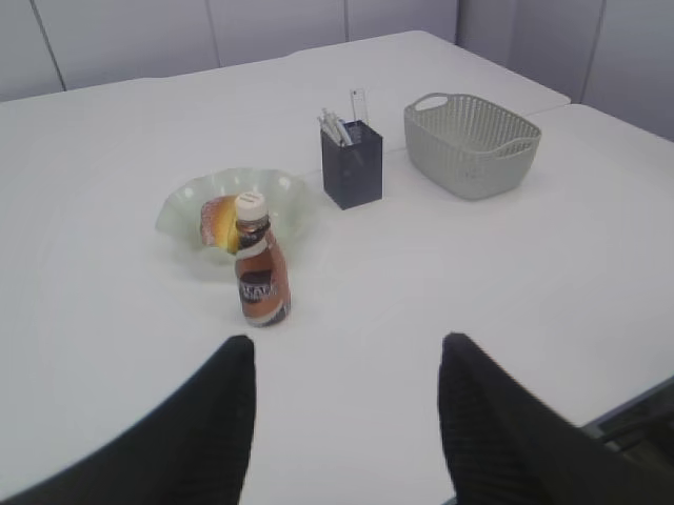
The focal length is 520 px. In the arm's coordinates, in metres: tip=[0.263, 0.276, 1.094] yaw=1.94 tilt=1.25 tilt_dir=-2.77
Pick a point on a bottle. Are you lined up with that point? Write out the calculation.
Bottle: pixel (260, 262)
Going straight down, the gripper lands: below the picture
Offset right in the picture ≈ -0.090 m
Offset up in the picture ≈ 0.330 m
Picture right, in the arm's axes = (cos(yaw), sin(yaw)) = (cos(1.94), sin(1.94)) = (-0.361, 0.933)
Picture up, in the arm's axes = (-sin(yaw), cos(yaw)) = (-0.933, -0.361)
Move = offset right * picture right + offset up * picture up = -0.090 * (-0.361, 0.933) + 0.330 * (-0.933, -0.361) = (-0.275, -0.203) m
Goal = tip + move = (0.263, 0.276) + (-0.275, -0.203) = (-0.012, 0.073) m
Length of the move = sqrt((-0.275)^2 + (-0.203)^2) = 0.342 m
Lined up (within 0.02 m)? 0.342 >= 0.02, so no
